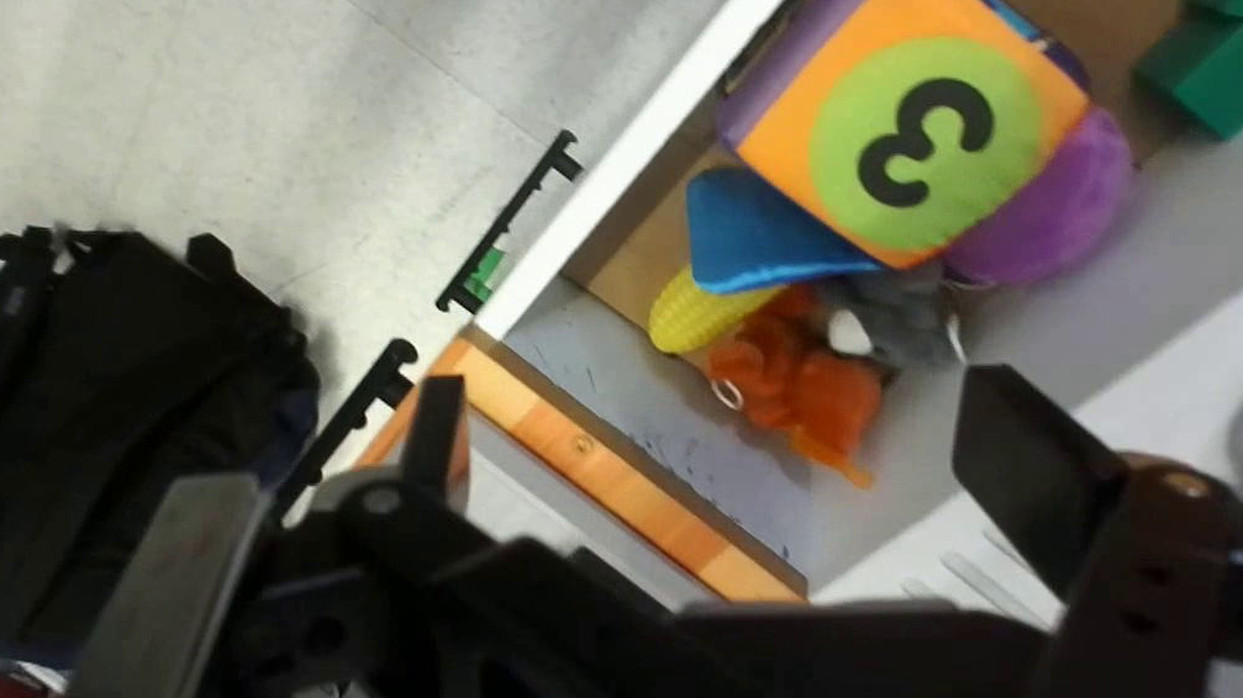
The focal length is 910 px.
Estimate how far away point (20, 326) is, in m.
0.961
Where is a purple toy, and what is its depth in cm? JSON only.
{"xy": [1064, 199], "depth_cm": 29.8}
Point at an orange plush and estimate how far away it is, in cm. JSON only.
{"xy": [811, 390], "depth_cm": 35.4}
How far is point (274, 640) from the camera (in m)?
0.108
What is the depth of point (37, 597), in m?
0.842
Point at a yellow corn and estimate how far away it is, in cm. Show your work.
Pixel: (700, 313)
Edges: (682, 266), (732, 331)
Size in pixels = sqrt((732 - 682)**2 + (331 - 266)**2) = 82 px
Real size ~ 3.5 cm
Distance from the camera = focal length * real size / size in pixels = 910 * 3.5 / 82 = 38.8 cm
